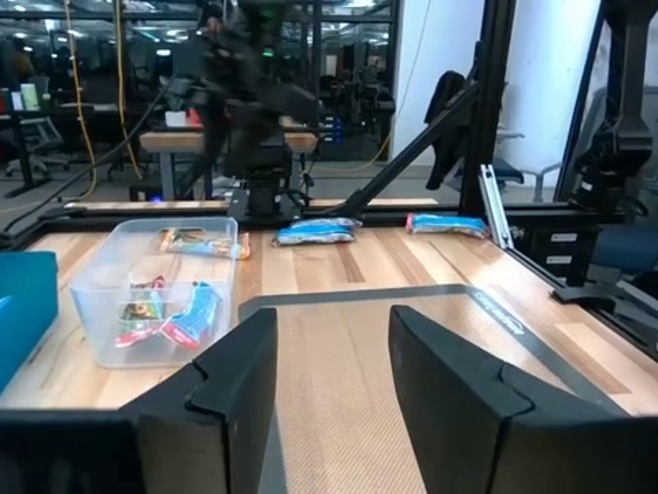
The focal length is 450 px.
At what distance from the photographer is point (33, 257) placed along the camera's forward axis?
17.51 inches

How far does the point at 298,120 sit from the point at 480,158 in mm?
403

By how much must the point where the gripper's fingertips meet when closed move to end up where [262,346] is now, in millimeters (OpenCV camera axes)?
(-15, -2, -28)

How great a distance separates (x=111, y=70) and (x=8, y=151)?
4.311 ft

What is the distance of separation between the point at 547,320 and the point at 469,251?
0.200 meters

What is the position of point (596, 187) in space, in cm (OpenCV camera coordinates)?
(44.2, -9.9, 76.6)

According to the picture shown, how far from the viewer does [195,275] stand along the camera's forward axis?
0.571 meters

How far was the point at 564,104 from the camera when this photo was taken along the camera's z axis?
300.7 centimetres

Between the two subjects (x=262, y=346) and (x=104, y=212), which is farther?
(x=104, y=212)

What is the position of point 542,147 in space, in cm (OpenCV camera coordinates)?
(147.5, -69.1, 319.8)

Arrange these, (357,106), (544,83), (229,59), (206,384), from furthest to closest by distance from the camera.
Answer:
1. (544,83)
2. (357,106)
3. (229,59)
4. (206,384)

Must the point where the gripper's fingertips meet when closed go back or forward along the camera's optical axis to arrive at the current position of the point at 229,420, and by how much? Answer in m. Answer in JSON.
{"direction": "back", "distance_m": 0.051}

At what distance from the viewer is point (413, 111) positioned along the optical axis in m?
3.810

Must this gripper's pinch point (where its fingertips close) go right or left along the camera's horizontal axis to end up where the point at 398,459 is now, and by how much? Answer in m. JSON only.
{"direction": "right", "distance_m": 0.045}

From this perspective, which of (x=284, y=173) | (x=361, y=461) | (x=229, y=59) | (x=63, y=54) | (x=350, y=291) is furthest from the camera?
(x=63, y=54)

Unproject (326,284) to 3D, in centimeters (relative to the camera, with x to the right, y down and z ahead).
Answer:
(-0.4, 4.8, 56.1)

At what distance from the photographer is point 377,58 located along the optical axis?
3.739 m

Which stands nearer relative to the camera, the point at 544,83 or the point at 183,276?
the point at 183,276

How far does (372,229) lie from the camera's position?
0.759 m

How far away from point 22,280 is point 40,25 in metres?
4.133

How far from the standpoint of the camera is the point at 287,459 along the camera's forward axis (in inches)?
11.74

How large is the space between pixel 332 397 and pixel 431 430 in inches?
11.51

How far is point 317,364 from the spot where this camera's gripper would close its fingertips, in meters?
0.306

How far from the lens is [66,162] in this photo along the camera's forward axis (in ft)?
13.159

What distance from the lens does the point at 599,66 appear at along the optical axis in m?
2.725

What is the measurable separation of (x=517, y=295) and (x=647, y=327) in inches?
5.02

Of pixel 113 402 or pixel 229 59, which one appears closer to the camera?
pixel 113 402
